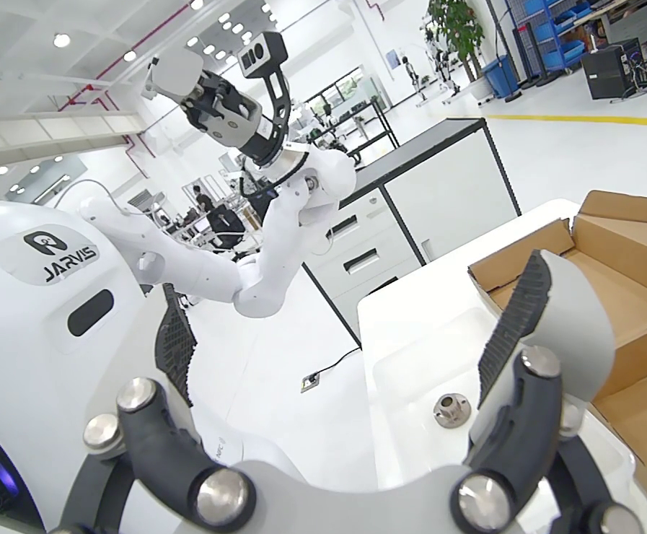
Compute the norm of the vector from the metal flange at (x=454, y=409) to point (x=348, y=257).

28.4 in

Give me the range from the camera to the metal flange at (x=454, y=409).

19.0 in

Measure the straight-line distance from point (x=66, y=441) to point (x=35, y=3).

234.0 in

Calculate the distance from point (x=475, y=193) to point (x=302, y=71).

237.7 in

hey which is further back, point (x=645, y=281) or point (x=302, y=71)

point (x=302, y=71)

